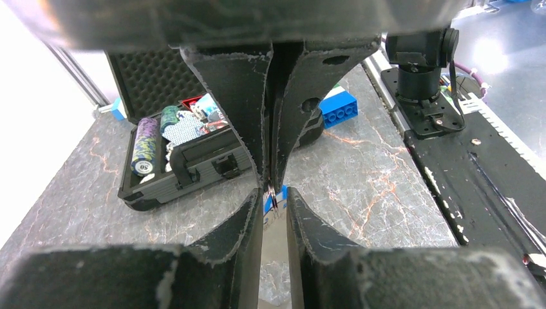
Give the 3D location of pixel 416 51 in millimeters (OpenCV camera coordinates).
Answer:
(193, -144, 383)

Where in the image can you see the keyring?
(273, 248)

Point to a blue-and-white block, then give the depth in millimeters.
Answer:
(338, 106), 467 millimeters

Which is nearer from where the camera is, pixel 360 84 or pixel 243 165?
pixel 243 165

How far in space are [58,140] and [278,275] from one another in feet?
2.128

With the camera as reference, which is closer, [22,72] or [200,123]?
[200,123]

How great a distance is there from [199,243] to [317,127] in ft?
1.231

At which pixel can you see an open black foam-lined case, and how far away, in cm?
(187, 161), 39.3 cm

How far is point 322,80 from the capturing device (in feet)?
0.304

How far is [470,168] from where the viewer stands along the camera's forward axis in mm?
356

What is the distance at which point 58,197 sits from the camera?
1.790ft

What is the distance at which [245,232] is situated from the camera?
86 millimetres

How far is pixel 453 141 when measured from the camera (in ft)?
1.285

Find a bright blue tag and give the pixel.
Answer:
(267,201)

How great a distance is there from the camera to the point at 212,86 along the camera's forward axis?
8.5cm

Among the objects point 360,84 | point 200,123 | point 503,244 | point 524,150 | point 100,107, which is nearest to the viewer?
point 503,244

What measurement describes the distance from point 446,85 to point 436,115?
3.65 inches

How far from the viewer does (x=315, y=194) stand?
0.394 meters

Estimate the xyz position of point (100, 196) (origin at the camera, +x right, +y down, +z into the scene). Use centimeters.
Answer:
(-33.0, 7.6, 51.6)

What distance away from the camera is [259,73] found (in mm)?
82

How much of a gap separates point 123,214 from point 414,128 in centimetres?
48.9
